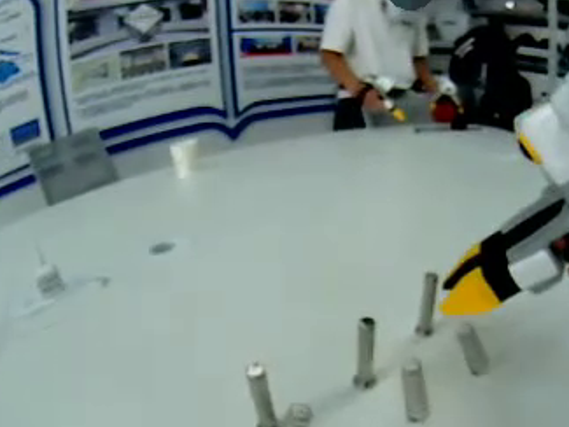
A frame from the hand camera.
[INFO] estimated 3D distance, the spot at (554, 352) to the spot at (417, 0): 59.1 inches.
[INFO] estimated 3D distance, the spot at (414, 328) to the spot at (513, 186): 22.5 inches.
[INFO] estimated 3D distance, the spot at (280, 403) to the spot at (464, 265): 7.3 inches.
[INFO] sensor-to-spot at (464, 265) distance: 11.1 inches.
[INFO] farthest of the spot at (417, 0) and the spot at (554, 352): The spot at (417, 0).
